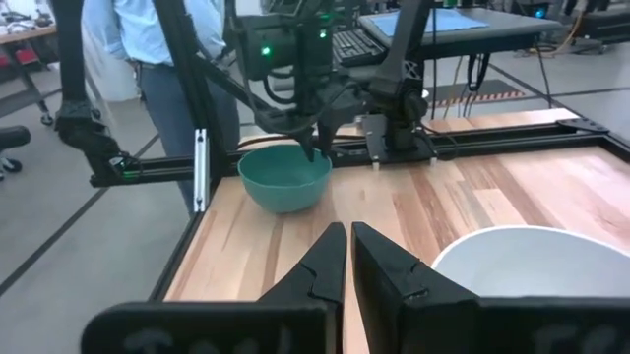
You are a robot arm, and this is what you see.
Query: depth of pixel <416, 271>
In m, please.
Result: The depth is 0.070 m.
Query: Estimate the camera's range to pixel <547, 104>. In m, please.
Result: 2.650 m.
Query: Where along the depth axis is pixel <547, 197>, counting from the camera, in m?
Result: Close to 0.490 m.
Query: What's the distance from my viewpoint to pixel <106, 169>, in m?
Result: Maybe 0.645 m.
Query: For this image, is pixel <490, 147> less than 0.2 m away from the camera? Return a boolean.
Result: False
